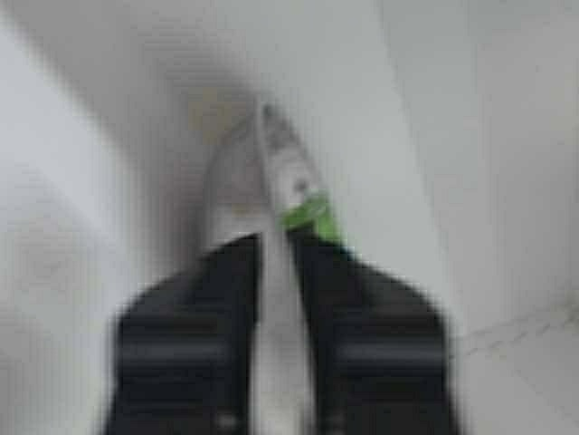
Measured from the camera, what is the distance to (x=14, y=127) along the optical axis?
404 millimetres

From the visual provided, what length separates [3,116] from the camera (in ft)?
1.298

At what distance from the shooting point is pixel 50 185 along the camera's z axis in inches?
17.58

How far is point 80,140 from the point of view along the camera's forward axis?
16.57 inches

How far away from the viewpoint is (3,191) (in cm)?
44.3

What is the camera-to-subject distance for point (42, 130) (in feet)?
1.343

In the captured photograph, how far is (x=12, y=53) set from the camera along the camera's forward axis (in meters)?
0.364
